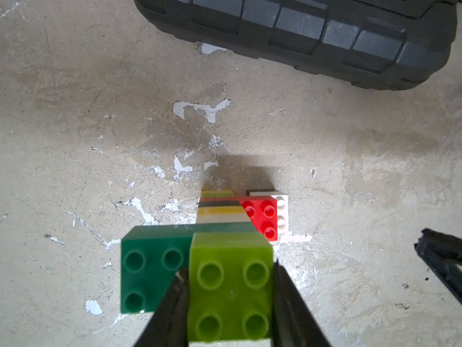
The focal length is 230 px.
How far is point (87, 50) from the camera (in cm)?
23.1
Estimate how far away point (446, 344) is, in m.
0.267
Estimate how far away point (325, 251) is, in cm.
25.3
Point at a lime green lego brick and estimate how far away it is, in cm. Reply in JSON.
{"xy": [230, 303], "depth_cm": 8.1}
